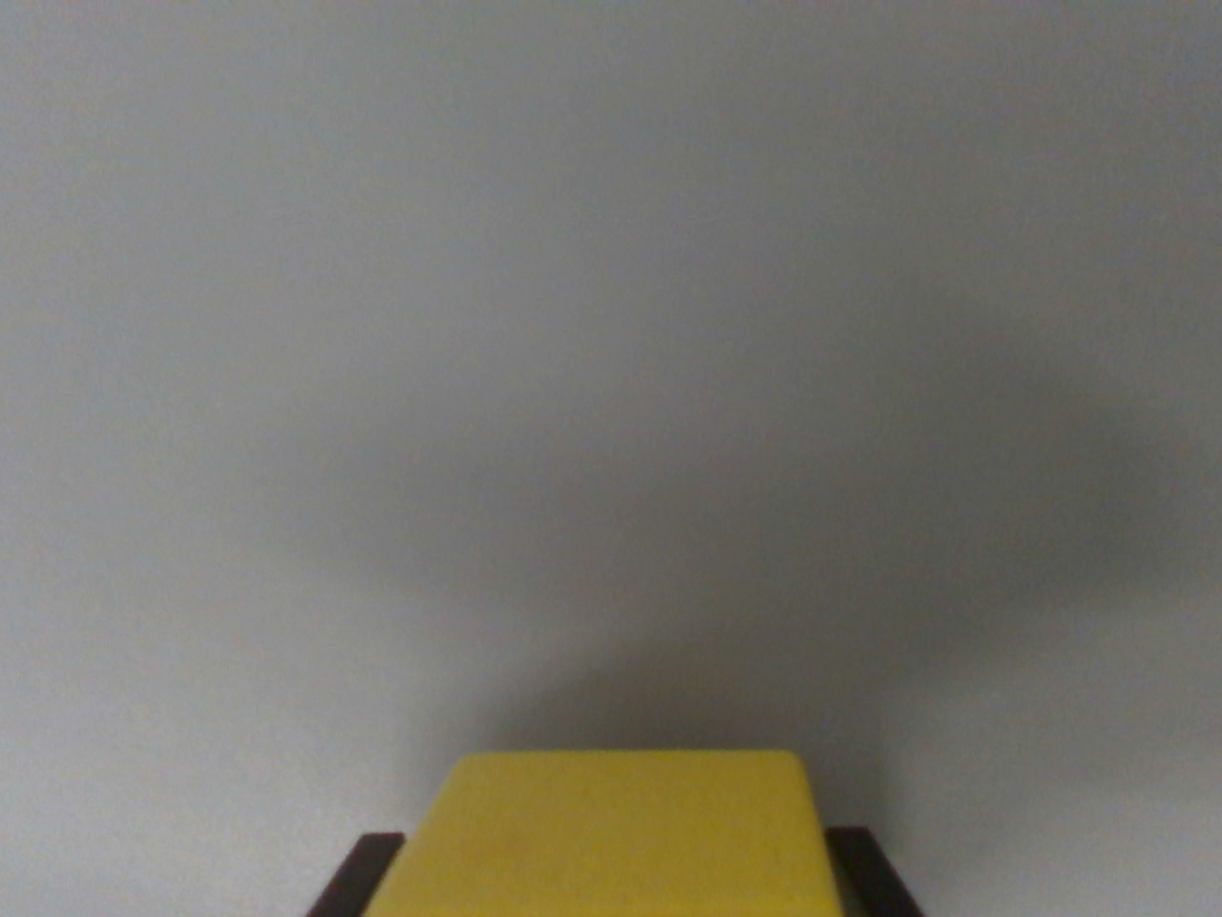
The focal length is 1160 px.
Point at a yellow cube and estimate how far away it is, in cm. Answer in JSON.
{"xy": [527, 831], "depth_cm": 12.8}
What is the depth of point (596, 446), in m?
0.152
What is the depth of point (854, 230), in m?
0.146
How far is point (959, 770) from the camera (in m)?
0.153
